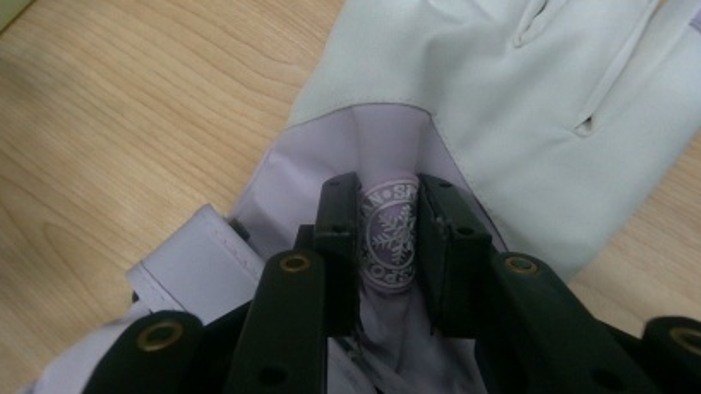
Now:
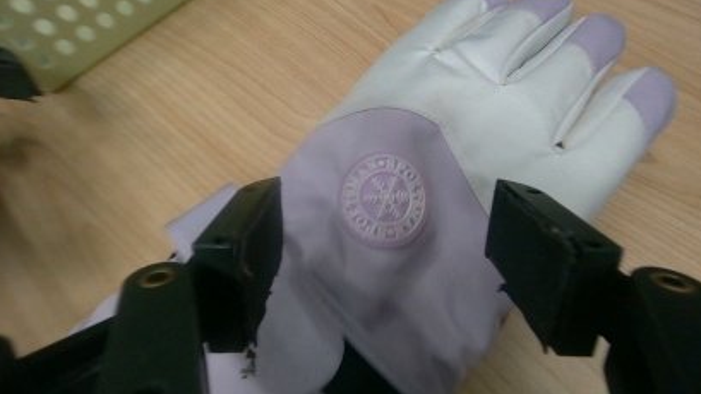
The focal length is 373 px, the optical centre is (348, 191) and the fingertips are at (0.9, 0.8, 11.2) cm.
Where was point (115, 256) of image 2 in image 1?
[87, 256]
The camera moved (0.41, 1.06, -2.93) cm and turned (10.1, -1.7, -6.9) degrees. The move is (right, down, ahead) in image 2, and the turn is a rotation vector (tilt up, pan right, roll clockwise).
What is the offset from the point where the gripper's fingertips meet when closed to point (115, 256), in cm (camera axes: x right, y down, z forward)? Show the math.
In image 1: (87, 256)
Lens distortion: small
Without the rotation = (87, 256) rotated by (-10.1, 1.7, 6.9) degrees = (83, 292)
Parallax in y = 292 - 256 = 36 px
Pixels from centre = 292 - 191 = 101 px
Depth = (focal length × move down - pixels from centre × move ahead) / parallax = (373 × 1.06 - 101 × (-2.93)) / 36 = (395.38 - (-295.93)) / 36 = 691.31 / 36 = 19.2 cm
Right of the camera = (x - centre x) × depth / focal length = (115 - 348) × 19.2 / 373 = -12.0 cm
Down from the camera = (y - centre y) × depth / focal length = (256 - 191) × 19.2 / 373 = 3.3 cm
From the fingertips = (right, down, depth) - fingertips = (-12.0, 3.3, 19.2) - (0.9, 0.8, 11.2) = (-12.9, 2.5, 8.0) cm
Between the fingers? no
